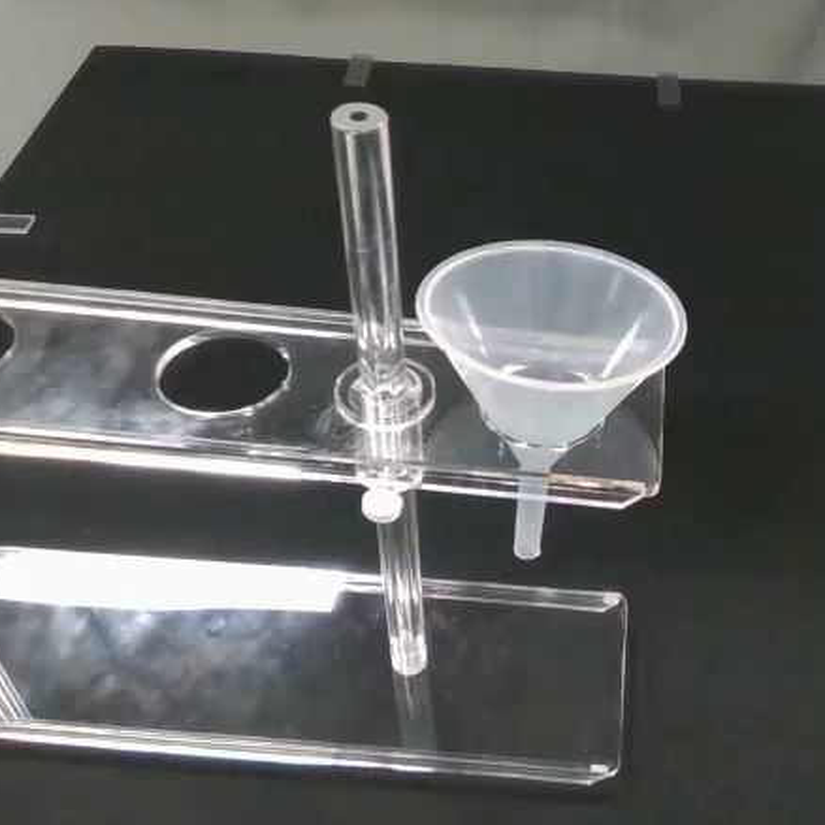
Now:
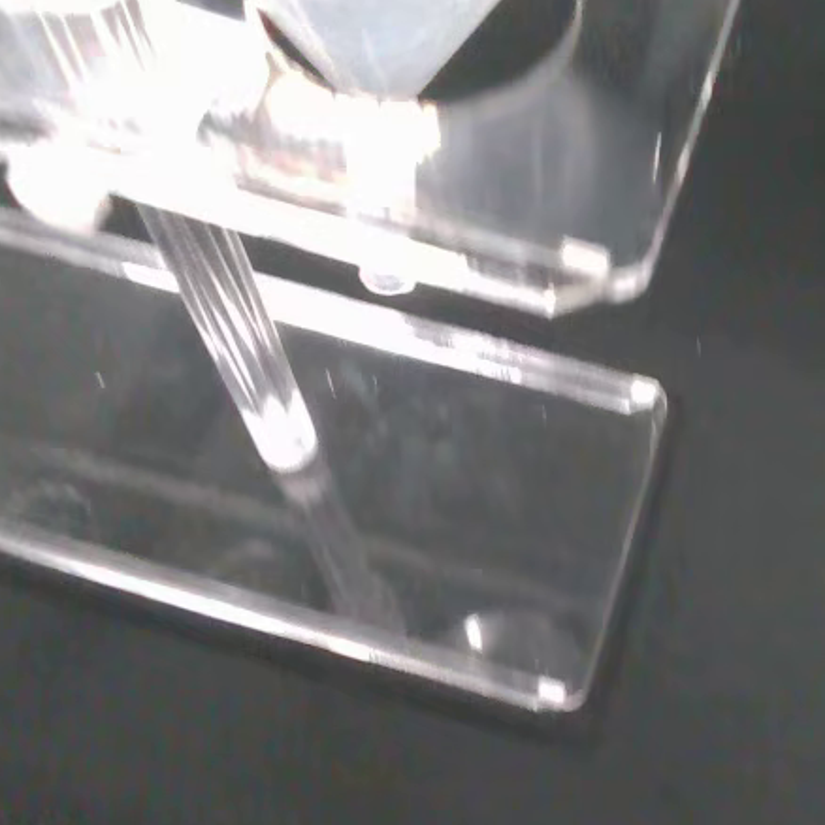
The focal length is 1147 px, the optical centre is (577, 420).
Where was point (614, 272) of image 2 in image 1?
[647, 488]
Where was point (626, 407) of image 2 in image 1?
[603, 608]
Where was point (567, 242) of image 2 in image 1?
[621, 478]
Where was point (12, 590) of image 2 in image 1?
[256, 778]
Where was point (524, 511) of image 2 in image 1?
[557, 676]
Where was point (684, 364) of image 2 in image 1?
[629, 578]
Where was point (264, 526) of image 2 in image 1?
[404, 712]
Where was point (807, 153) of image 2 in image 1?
[670, 449]
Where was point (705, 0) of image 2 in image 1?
[647, 384]
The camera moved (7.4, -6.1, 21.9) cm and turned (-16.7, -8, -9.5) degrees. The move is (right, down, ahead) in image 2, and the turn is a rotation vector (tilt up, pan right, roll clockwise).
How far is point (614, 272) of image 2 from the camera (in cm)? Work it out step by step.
Match in image 1: (647, 488)
Lens distortion: small
With the camera's turn undone = (647, 488) rotated by (16.7, 8, 9.5) degrees = (830, 173)
Parallax in x = 830 - 614 = 216 px
Pixels from centre = 830 - 577 = 253 px
Depth = (focal length * move right - pixels from centre * move ahead) / parallax = (1147 * 7.4 - 253 * 21.9) / 216 = (8487.8 - 5540.7) / 216 = 2947.1 / 216 = 13.6 cm
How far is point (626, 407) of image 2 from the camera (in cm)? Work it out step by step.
Match in image 1: (603, 608)
Lens distortion: small
With the camera's turn undone = (603, 608) rotated by (16.7, 8, 9.5) degrees = (761, 288)
Parallax in x = 761 - 626 = 135 px
Pixels from centre = 761 - 577 = 184 px
Depth = (focal length * move right - pixels from centre * move ahead) / parallax = (1147 * 7.4 - 184 * 21.9) / 135 = (8487.8 - 4029.6) / 135 = 4458.2 / 135 = 33.0 cm
